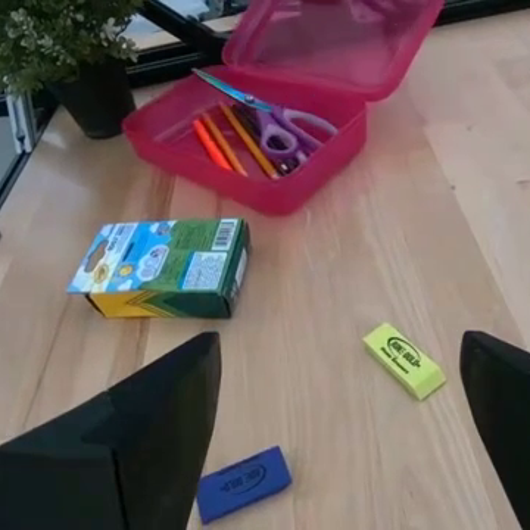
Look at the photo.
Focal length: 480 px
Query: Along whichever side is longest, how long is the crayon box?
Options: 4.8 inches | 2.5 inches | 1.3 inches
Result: 4.8 inches
